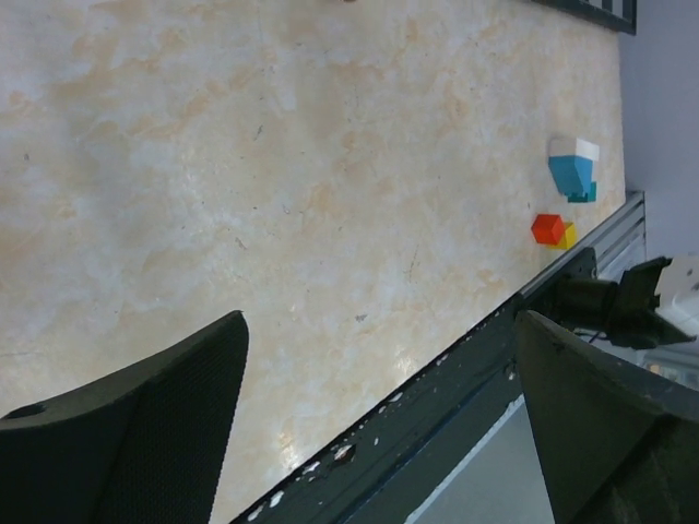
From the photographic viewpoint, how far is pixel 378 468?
0.394 meters

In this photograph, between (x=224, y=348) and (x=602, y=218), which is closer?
(x=224, y=348)

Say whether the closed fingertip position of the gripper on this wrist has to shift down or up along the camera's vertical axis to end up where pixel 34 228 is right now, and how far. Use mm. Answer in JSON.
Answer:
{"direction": "up", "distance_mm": 35}

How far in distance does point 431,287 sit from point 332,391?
5.11 inches

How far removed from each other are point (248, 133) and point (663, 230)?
72.9 centimetres

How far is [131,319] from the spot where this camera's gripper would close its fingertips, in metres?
0.169

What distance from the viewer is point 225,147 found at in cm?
28.4

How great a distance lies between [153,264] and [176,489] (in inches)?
7.31

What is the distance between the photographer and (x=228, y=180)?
28.7 centimetres

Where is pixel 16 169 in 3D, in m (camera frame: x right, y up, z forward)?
(-0.150, 0.042, 0.221)

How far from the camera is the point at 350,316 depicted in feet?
1.180

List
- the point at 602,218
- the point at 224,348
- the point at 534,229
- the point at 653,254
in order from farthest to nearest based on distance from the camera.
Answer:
the point at 653,254
the point at 602,218
the point at 534,229
the point at 224,348

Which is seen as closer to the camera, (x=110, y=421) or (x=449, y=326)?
(x=110, y=421)

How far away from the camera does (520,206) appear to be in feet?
1.643

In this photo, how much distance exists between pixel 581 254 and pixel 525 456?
26.5 cm

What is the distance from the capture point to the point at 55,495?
64mm

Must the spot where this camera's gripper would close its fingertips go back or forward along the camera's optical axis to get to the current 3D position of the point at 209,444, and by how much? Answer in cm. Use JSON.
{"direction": "back", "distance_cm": 3.2}

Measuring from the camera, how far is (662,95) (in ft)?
2.159

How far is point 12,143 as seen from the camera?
0.220 m

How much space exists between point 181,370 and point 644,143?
80.8 cm

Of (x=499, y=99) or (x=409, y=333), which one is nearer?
(x=409, y=333)

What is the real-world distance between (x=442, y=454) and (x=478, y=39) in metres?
0.391

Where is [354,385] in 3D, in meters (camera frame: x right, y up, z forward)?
(0.004, -0.097, 0.370)

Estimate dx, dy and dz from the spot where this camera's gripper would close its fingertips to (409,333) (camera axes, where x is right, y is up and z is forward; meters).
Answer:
(0.042, -0.042, 0.257)

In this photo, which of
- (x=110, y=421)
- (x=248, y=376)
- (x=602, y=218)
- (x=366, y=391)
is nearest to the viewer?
(x=110, y=421)

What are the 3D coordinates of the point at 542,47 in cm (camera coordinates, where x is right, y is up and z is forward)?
(21.1, 23.5, 50.0)

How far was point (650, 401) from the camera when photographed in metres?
0.075
